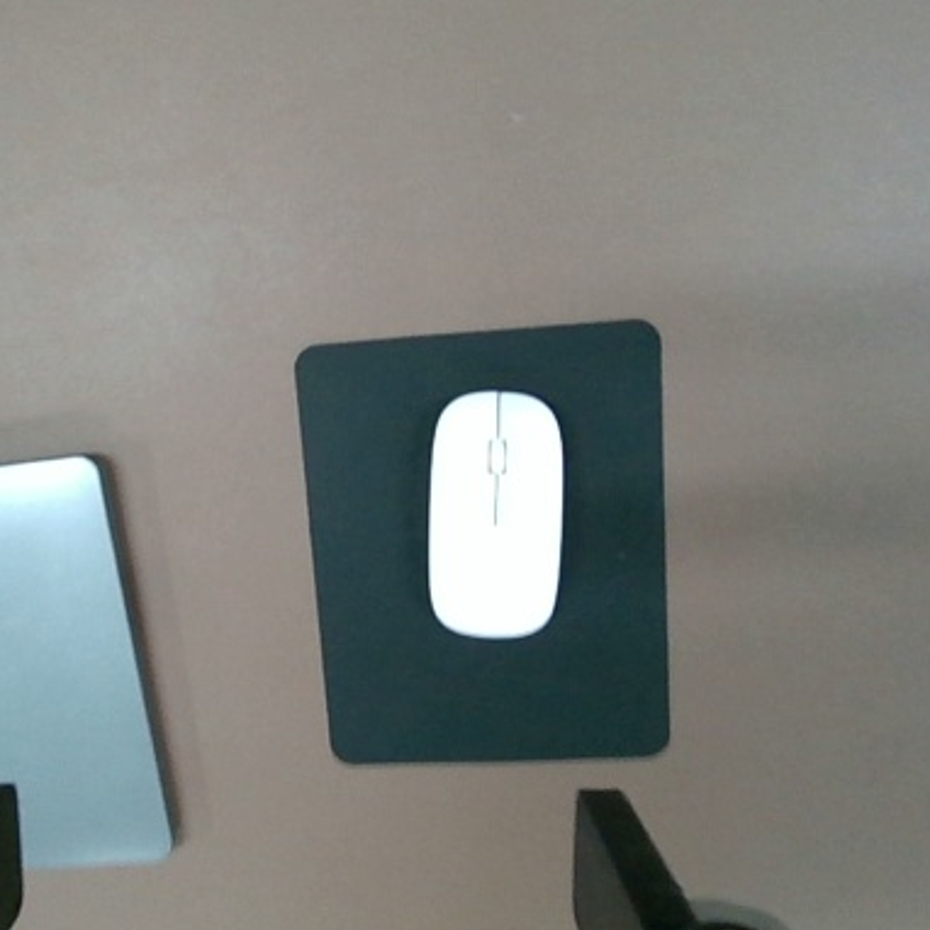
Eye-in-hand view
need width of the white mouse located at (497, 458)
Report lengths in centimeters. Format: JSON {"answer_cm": 5.8}
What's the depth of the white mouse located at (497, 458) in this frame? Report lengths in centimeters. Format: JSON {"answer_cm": 41.3}
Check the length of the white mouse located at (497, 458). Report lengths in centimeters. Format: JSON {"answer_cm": 11.4}
